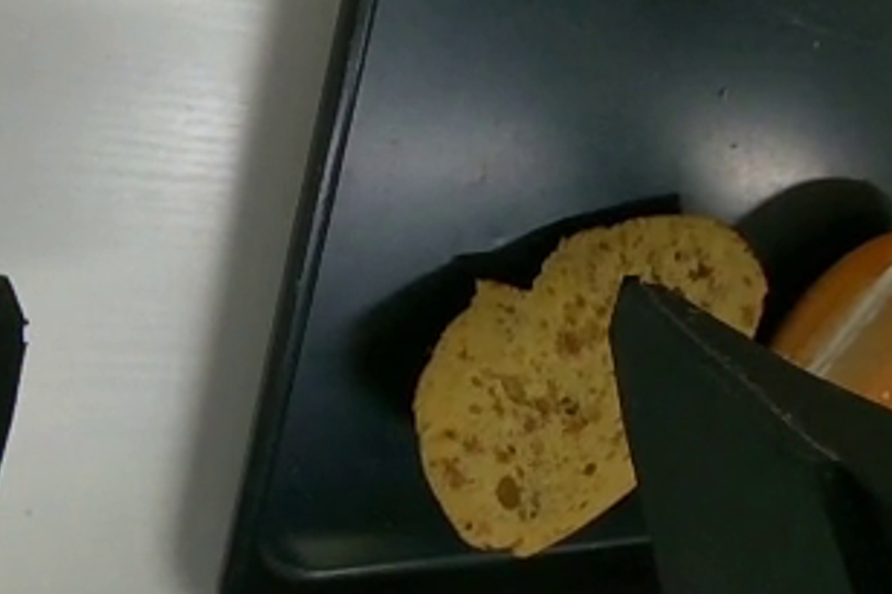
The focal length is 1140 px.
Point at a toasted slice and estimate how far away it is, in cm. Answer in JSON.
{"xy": [522, 447], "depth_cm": 27.9}
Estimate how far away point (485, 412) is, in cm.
27.9
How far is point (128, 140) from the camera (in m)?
0.245
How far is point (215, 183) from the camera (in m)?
0.257
